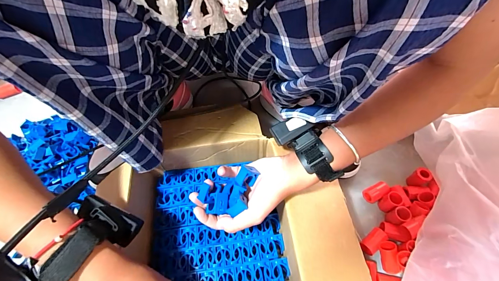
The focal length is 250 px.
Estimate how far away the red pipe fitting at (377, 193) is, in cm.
42.6
